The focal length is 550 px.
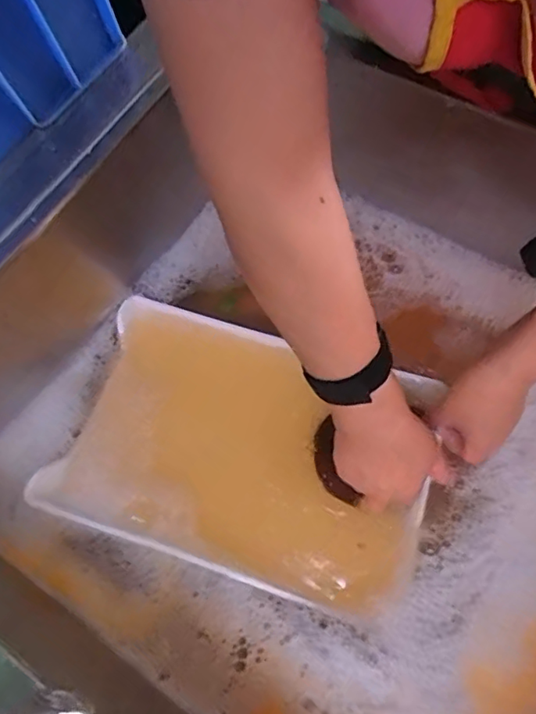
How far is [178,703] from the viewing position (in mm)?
443

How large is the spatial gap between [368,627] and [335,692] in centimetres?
5.4

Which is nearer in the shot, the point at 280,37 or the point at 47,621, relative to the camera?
the point at 280,37

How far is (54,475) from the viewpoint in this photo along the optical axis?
0.52 metres

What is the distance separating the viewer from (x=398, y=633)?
0.45 meters

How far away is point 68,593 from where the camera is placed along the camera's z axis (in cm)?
47.5

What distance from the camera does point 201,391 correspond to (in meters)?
0.55

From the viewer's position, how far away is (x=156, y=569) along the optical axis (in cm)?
48.8

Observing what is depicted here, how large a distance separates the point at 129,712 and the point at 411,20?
50.0 centimetres

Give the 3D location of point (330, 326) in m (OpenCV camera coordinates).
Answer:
(0.042, -0.021, 0.371)

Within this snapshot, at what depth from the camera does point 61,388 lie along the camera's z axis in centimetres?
56.6

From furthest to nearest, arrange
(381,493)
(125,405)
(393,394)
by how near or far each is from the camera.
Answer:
(125,405) > (381,493) > (393,394)

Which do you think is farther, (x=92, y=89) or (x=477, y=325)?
(x=477, y=325)

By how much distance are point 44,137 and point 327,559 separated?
440 millimetres

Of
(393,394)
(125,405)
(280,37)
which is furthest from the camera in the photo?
(125,405)

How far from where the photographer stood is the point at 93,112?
0.48m

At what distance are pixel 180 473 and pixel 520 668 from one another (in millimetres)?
324

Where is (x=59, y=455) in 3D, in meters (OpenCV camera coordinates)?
(-0.202, 0.096, 0.536)

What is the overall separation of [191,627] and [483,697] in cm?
23.6

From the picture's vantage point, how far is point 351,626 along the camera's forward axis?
455mm

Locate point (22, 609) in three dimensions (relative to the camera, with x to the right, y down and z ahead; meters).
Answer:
(-0.204, 0.210, 0.459)

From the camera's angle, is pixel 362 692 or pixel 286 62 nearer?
pixel 286 62

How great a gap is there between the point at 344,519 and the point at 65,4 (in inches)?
19.67
